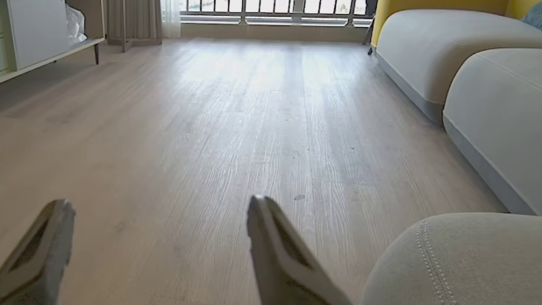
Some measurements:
Prompt: Could you estimate how far point x=444, y=227 is from the camera?
Response: 0.51 metres

Prompt: If I drew a straight line from point x=139, y=28 to point x=147, y=159, how long would it be?
Response: 2.18 metres

Prompt: Need the closer of point x=57, y=34 and point x=448, y=1 to the camera.
Response: point x=57, y=34

Prompt: Point x=301, y=17 is how far from the camera?
Response: 3.67 metres

Prompt: i need the depth for point x=438, y=145
Response: 1.69 metres

Prompt: Order point x=139, y=28 and point x=147, y=159 by distance to the camera: which is closest?
Response: point x=147, y=159

